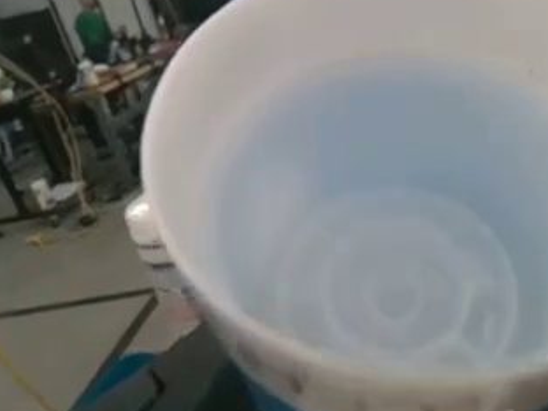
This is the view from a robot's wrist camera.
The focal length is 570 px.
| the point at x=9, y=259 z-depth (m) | 4.19 |
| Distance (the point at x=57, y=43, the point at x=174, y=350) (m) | 5.04 |
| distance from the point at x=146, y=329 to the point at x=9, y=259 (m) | 2.00 |
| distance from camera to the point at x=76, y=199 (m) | 4.47 |
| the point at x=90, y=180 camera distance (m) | 4.65 |
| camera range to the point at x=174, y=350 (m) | 0.08 |
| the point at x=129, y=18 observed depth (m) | 5.34 |
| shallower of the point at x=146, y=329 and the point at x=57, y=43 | point at x=146, y=329 |
